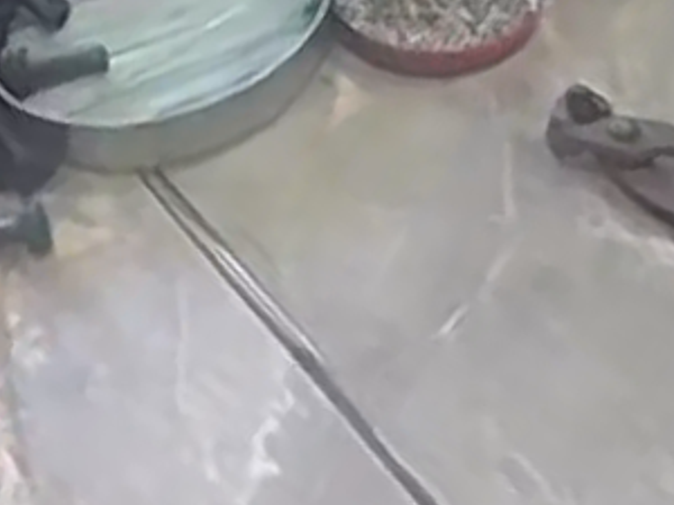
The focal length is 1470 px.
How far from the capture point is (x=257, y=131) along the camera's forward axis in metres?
0.55

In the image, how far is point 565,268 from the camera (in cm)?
50.4

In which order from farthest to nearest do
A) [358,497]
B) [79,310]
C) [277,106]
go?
[277,106] > [79,310] > [358,497]

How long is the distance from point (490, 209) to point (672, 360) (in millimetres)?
85

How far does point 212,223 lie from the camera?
52.0 cm

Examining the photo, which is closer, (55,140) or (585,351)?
(585,351)

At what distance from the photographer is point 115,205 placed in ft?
1.72

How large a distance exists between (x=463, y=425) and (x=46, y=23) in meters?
0.22

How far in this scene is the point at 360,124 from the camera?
21.54 inches

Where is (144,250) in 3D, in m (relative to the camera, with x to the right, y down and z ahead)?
(-0.067, -0.001, 0.512)

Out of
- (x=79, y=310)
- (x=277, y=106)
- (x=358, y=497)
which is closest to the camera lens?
(x=358, y=497)

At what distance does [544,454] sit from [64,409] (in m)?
0.15

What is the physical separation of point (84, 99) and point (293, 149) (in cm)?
7.8

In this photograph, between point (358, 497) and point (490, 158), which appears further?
point (490, 158)

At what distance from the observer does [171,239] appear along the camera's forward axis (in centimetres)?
51.5

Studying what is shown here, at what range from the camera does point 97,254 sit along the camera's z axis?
0.51 m

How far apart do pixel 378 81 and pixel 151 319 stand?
132 millimetres

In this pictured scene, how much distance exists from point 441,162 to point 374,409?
108 mm

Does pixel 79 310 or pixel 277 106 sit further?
pixel 277 106

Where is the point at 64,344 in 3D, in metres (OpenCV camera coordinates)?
(-0.092, 0.031, 0.487)

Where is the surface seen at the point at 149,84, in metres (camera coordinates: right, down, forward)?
(-0.069, -0.062, 0.539)

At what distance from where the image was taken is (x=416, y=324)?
0.49m

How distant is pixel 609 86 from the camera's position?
22.09 inches
